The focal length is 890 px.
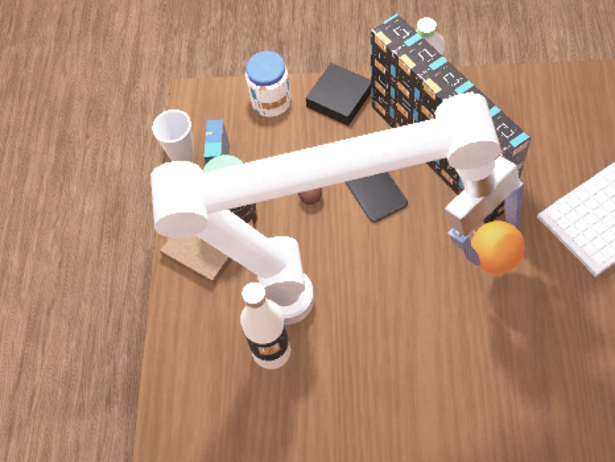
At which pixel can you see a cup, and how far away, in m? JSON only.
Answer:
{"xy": [173, 130], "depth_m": 1.543}

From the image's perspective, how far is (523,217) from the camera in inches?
57.71

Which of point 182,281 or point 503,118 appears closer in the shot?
point 503,118

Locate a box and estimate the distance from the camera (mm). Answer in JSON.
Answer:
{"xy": [339, 94], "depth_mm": 1564}

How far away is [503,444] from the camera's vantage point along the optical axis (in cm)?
130.6

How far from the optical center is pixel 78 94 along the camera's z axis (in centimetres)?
249.6

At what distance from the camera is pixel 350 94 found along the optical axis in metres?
1.56

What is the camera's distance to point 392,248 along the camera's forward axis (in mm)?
1456

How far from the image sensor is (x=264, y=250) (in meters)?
1.23

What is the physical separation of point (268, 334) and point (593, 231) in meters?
0.55

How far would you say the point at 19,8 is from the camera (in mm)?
2661

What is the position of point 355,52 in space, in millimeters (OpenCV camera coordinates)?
(132, -496, 2490)

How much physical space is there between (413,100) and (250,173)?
1.395 feet

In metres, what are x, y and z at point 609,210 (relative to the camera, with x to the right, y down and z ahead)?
(0.470, -0.032, 1.442)

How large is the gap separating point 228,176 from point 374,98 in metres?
0.53

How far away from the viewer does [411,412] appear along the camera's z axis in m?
1.33

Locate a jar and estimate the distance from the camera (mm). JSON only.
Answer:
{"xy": [268, 83], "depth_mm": 1500}

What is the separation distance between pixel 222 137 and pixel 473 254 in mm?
459
